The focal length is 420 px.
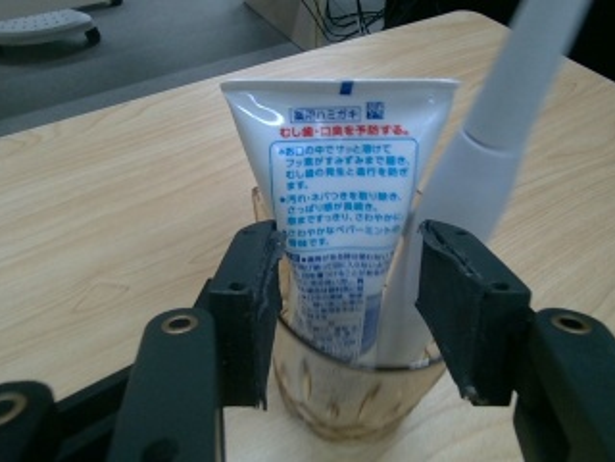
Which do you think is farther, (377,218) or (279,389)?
(279,389)

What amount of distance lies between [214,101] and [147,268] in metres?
0.178

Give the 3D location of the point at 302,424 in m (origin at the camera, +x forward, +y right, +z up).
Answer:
(0.199, -0.002, -0.092)

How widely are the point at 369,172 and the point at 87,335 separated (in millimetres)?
192

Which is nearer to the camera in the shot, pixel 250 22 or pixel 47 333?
pixel 47 333

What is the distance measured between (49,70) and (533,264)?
159.3cm

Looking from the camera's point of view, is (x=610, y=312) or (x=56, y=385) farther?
(x=610, y=312)

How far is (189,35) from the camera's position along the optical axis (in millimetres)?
1560

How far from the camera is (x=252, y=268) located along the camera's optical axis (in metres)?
0.081

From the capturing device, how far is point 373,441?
0.195 meters

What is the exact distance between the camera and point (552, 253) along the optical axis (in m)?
0.272

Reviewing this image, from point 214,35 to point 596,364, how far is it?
1.735m

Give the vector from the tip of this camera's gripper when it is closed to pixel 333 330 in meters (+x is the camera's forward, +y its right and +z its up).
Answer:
(0.020, -0.002, -0.029)

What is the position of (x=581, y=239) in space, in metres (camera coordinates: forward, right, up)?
(0.280, 0.185, -0.006)

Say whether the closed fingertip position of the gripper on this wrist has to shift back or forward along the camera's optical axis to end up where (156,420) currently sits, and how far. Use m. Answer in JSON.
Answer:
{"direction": "back", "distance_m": 0.061}

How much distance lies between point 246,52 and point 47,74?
0.663m

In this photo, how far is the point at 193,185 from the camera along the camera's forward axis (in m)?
0.300

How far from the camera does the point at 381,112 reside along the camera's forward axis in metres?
0.102

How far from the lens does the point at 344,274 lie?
119mm

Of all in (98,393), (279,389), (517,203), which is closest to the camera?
(98,393)

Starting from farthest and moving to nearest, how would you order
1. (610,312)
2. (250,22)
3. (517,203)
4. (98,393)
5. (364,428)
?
(250,22)
(517,203)
(610,312)
(364,428)
(98,393)

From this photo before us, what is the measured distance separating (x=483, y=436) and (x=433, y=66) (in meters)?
0.347

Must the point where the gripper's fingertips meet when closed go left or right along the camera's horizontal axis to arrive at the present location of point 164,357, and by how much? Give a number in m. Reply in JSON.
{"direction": "left", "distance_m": 0.031}

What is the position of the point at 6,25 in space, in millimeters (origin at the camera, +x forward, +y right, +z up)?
(1331, -967, 658)

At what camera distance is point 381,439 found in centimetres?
19.6

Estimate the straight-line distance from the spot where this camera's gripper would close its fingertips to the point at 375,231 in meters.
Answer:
0.009

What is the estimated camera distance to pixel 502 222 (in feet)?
0.942
